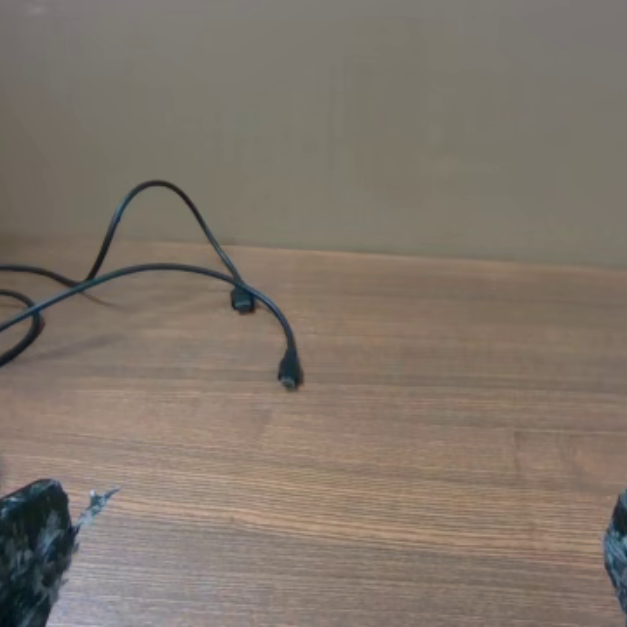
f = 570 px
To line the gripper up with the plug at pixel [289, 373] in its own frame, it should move 4.3 centimetres to the left and 15.2 centimetres down.
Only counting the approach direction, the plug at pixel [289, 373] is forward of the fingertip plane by 28.7 centimetres.
